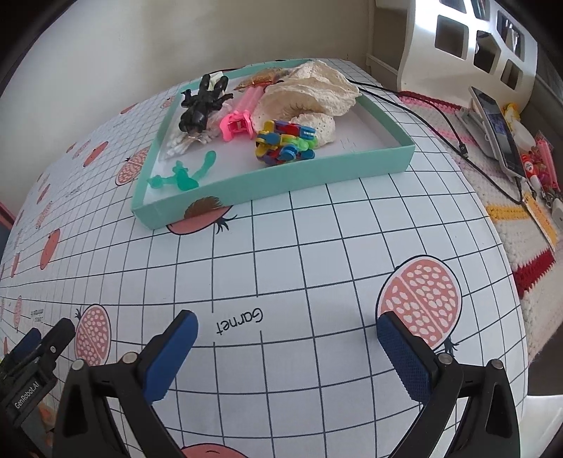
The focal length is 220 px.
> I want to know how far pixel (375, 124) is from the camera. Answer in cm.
About 18 cm
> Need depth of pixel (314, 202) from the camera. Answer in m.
About 0.16 m
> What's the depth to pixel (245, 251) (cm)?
About 14 cm
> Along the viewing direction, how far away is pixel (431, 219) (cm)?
About 14 cm
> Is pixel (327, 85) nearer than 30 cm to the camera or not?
Yes
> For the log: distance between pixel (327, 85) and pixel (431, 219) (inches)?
About 6 in
